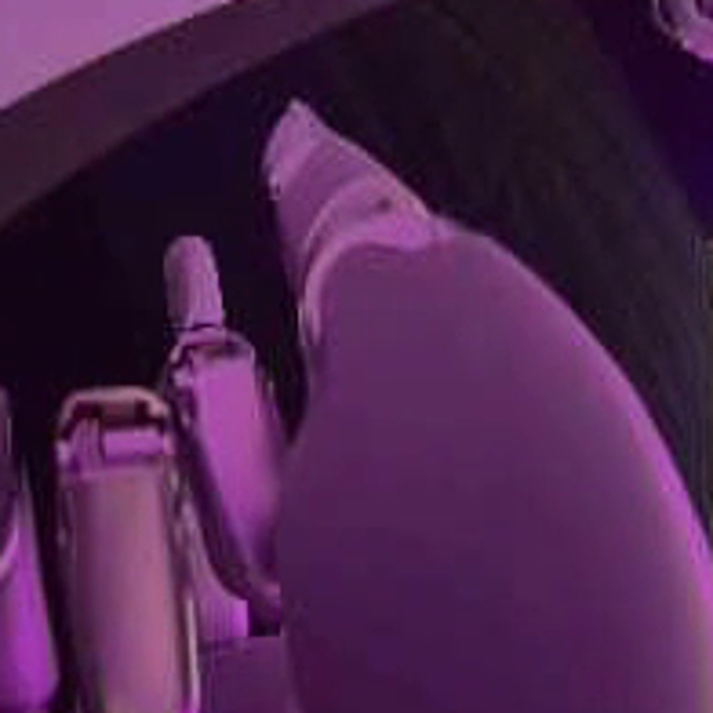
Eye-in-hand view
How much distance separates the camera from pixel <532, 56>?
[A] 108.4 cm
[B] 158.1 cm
B
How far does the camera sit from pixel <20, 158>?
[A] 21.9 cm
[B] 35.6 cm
A
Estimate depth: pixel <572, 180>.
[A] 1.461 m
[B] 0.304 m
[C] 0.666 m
A
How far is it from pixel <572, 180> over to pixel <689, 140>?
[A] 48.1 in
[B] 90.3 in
A
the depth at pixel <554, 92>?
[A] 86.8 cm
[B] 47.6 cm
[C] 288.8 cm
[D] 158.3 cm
D
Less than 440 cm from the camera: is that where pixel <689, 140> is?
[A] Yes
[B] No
A
